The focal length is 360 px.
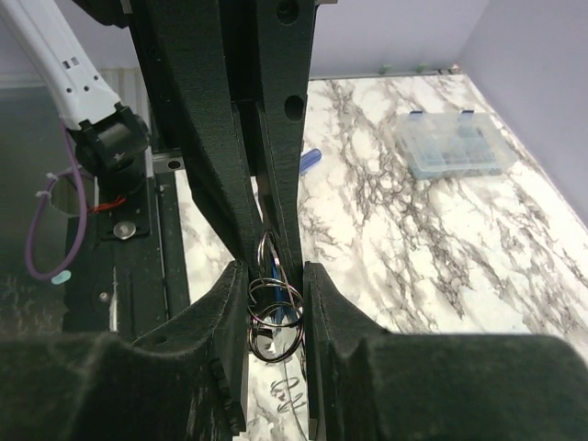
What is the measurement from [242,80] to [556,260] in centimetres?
67.4

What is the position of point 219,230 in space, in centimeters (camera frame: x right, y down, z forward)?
(-3.6, 0.3, 16.9)

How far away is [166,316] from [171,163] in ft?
1.135

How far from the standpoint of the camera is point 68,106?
41.1cm

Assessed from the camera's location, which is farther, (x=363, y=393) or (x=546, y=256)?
(x=546, y=256)

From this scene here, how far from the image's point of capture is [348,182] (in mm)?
636

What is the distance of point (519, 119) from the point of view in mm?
774

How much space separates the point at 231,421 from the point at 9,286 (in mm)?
538

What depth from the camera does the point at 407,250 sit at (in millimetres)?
578

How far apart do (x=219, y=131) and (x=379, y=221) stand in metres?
0.500

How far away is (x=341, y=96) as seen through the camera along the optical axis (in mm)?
761

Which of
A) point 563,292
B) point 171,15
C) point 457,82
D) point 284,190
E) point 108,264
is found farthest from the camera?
point 457,82

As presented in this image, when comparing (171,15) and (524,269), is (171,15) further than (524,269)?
No

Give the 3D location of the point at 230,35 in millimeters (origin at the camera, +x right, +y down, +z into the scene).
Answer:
(-24, -67, 127)

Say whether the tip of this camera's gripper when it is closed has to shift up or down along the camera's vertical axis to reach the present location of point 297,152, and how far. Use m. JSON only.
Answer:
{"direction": "up", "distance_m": 0.047}

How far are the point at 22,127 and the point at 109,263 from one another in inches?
12.48

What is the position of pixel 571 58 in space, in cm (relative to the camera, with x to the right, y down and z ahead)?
(50.4, -30.3, 65.5)

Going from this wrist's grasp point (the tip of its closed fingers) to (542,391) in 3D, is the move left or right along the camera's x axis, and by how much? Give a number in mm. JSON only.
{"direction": "right", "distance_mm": 26}

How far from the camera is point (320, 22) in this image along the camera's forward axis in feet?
2.408

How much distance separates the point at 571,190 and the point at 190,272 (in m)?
0.719

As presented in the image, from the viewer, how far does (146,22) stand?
0.121 metres

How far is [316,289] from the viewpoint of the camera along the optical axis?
0.106 metres

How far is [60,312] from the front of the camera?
0.454 metres

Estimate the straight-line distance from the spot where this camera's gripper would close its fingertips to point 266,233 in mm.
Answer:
17

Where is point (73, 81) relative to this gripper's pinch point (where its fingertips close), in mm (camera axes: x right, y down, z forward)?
(-249, -181, 256)

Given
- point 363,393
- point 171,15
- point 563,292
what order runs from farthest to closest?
point 563,292 > point 171,15 > point 363,393

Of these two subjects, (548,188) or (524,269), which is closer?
(524,269)
